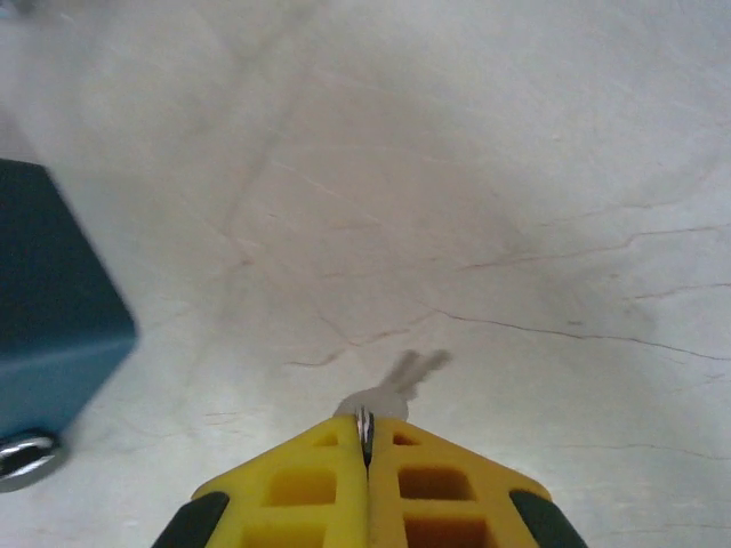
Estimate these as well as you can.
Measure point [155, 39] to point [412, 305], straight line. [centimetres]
16.8 centimetres or so.
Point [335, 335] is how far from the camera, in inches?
It's 6.7 inches away.
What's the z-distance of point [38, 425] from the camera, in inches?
Close to 8.8 inches.
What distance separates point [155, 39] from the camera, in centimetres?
It's roughly 20.2 centimetres from the lens.
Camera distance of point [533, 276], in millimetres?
Close to 137 millimetres.
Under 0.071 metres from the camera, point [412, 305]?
no
